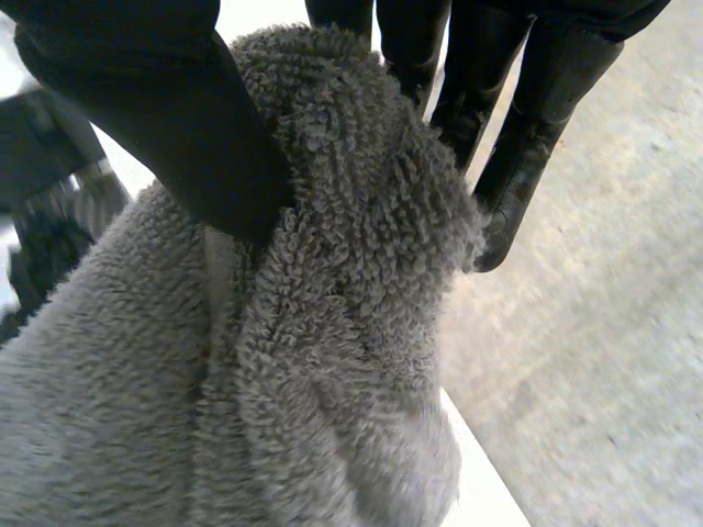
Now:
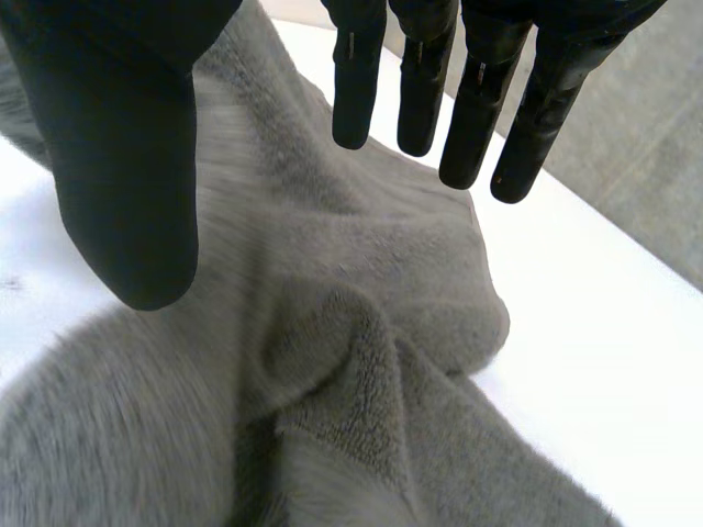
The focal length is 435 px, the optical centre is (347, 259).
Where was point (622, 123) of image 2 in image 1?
[496, 356]
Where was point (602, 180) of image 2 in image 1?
[474, 397]
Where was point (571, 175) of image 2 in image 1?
[452, 384]
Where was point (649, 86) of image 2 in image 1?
[519, 335]
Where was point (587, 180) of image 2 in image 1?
[462, 393]
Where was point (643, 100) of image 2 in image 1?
[513, 344]
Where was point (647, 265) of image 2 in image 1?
[491, 487]
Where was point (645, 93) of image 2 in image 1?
[515, 340]
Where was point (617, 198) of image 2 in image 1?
[482, 417]
